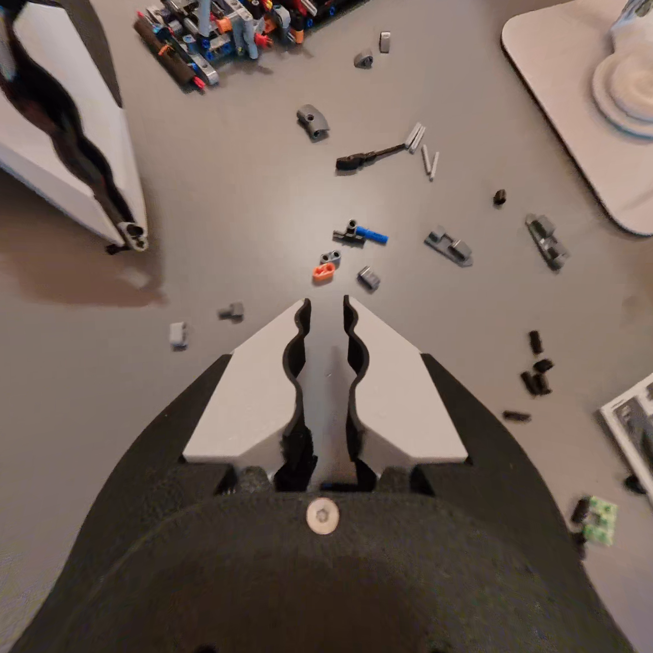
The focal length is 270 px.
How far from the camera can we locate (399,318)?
0.191 meters

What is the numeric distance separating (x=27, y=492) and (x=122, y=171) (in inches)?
7.39

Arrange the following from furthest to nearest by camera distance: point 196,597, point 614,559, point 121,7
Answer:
1. point 121,7
2. point 614,559
3. point 196,597

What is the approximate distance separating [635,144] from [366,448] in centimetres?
34.4

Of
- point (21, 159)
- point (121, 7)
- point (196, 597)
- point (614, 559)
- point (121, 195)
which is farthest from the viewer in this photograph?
point (121, 7)

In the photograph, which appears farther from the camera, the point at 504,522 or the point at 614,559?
the point at 614,559

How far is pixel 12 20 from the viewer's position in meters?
0.125

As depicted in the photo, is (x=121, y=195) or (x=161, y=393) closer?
(x=121, y=195)

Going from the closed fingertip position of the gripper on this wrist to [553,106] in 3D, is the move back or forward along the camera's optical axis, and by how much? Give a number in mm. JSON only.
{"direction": "forward", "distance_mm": 77}

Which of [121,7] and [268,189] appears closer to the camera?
[268,189]

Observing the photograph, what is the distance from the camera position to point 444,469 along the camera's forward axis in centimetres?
6.1

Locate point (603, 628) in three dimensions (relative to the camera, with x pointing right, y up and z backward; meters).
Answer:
(0.041, -0.045, -0.041)

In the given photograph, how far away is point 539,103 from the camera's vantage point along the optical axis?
23.5cm

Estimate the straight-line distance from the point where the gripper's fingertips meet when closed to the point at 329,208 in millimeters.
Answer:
90

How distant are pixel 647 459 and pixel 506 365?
0.103m

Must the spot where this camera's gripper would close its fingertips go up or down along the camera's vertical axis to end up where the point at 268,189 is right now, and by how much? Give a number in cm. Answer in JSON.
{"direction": "up", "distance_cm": 8.8}

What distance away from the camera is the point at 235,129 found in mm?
214

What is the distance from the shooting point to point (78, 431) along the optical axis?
0.165 m

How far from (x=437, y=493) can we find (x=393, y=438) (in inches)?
0.57

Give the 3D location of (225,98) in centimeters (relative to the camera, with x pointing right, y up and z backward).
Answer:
(-8.1, 18.2, -21.8)

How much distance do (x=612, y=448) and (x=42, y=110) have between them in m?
0.400

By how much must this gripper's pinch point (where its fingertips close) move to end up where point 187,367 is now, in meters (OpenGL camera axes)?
(-0.090, -0.041, -0.024)

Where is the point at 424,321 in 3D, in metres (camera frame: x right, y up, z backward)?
(0.069, 0.003, -0.192)

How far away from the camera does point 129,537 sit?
49 mm

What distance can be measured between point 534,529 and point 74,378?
0.229 m

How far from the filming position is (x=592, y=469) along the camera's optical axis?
0.178 meters

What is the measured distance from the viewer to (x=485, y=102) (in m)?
0.232
